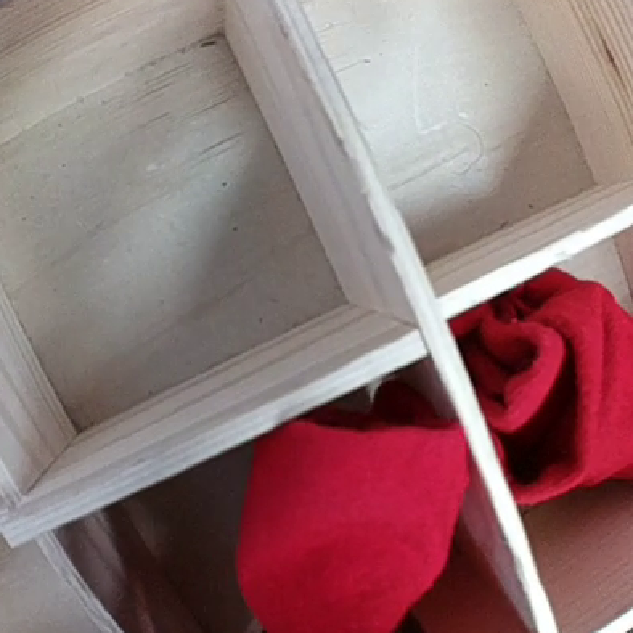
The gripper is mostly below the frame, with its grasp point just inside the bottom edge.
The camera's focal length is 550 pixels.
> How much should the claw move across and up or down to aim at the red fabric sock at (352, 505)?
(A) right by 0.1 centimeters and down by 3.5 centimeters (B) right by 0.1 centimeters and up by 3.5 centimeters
(B)
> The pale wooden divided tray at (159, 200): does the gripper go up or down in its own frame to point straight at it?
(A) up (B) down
(A)
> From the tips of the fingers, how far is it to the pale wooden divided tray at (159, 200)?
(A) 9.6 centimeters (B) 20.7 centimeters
(A)
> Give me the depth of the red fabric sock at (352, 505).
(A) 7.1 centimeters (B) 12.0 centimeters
(A)
